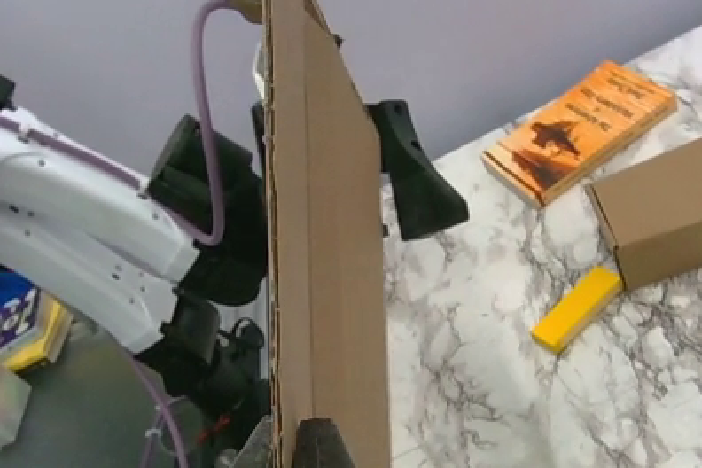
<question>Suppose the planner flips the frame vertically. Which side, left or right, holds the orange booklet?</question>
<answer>Right</answer>
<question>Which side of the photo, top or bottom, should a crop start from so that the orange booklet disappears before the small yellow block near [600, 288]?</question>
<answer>Top</answer>
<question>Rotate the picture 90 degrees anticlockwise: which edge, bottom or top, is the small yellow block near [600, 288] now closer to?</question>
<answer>Top</answer>
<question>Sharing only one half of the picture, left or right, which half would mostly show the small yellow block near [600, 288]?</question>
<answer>Right</answer>
